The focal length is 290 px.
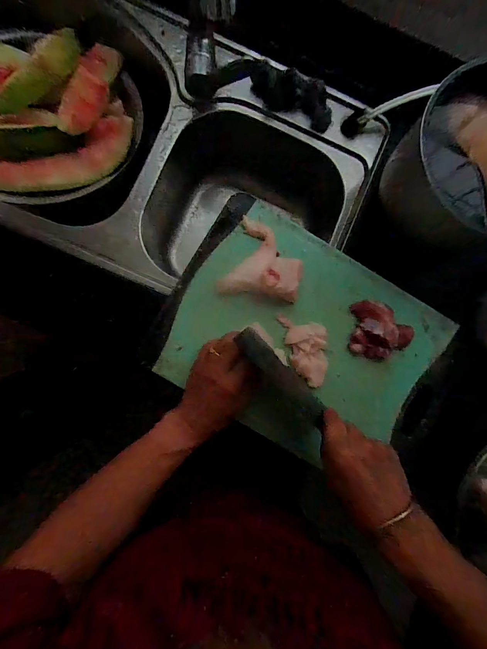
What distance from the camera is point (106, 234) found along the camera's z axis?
18.89 inches

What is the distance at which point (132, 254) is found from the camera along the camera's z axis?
48.2 cm

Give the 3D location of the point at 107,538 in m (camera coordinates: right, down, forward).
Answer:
(-0.137, 0.214, 0.294)

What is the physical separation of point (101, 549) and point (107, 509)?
0.107ft

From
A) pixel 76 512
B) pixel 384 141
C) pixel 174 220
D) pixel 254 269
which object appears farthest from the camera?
pixel 174 220

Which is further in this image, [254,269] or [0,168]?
[0,168]

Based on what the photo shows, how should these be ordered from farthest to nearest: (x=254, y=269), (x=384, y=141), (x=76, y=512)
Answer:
1. (x=384, y=141)
2. (x=254, y=269)
3. (x=76, y=512)

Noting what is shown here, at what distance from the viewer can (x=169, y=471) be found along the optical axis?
35.0 centimetres

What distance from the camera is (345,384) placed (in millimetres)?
445

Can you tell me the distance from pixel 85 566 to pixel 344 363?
1.264ft

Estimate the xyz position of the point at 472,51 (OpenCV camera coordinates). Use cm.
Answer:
(32.9, -39.2, 42.3)

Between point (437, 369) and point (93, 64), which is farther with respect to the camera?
point (93, 64)

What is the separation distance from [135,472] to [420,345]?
43.8 centimetres

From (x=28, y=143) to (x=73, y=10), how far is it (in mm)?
331

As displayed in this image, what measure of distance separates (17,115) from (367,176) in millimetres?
591

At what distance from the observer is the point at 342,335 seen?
45.0 cm

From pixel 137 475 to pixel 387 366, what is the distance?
1.217 ft

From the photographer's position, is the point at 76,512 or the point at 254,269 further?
the point at 254,269

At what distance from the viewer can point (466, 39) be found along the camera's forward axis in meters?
0.421

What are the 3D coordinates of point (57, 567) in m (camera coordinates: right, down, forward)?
(-0.168, 0.218, 0.265)

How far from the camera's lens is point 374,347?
0.438m

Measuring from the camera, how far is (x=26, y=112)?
1.607ft

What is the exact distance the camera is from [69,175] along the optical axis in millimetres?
528
